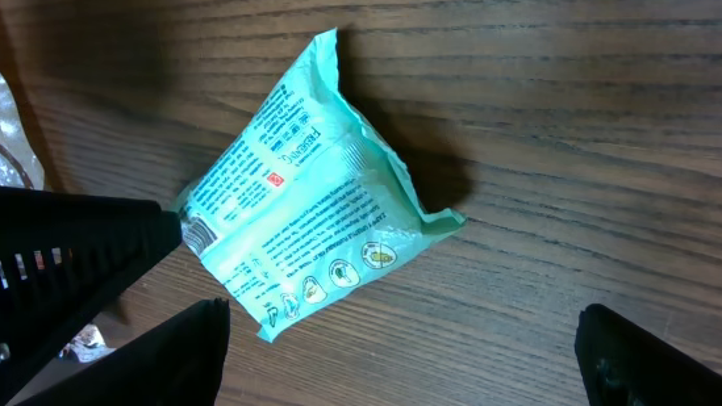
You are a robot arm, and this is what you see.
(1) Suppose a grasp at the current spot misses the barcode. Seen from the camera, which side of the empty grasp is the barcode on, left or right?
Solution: left
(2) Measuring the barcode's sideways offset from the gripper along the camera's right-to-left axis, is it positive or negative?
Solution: positive
